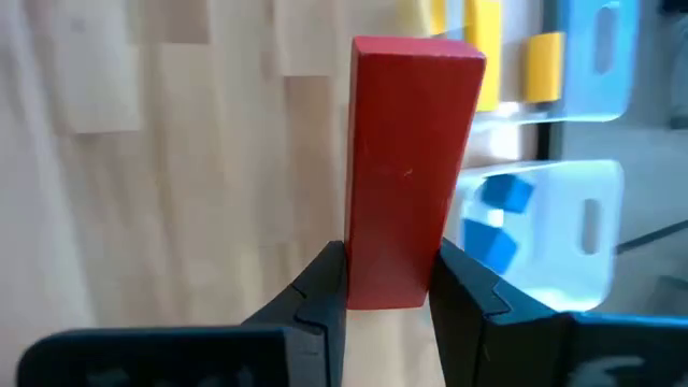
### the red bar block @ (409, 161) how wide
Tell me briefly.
Edge to edge, the red bar block @ (409, 161) spans 1.0 inches.

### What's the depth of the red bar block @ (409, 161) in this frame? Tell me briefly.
The camera is separated from the red bar block @ (409, 161) by 3.1 inches.

